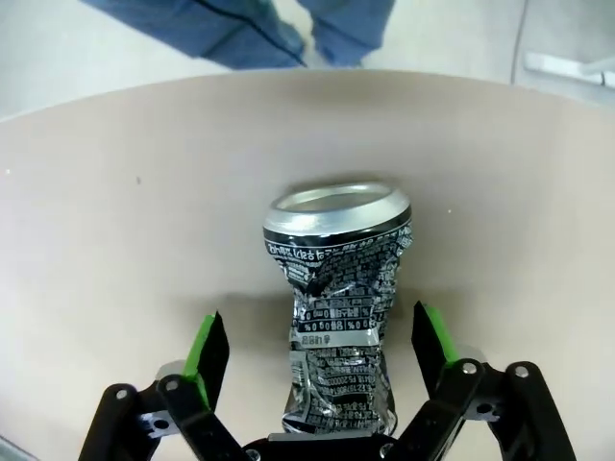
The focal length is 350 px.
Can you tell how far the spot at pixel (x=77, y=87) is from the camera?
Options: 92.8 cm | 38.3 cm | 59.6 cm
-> 92.8 cm
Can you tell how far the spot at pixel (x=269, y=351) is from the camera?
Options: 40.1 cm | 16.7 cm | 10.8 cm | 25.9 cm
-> 16.7 cm
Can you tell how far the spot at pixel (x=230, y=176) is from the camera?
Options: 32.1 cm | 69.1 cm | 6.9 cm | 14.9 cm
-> 14.9 cm
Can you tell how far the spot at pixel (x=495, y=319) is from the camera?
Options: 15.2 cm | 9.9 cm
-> 15.2 cm
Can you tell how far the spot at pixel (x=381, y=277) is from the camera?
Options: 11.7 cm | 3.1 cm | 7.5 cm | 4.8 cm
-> 11.7 cm
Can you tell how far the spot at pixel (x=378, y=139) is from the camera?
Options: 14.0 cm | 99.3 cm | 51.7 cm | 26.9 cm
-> 14.0 cm
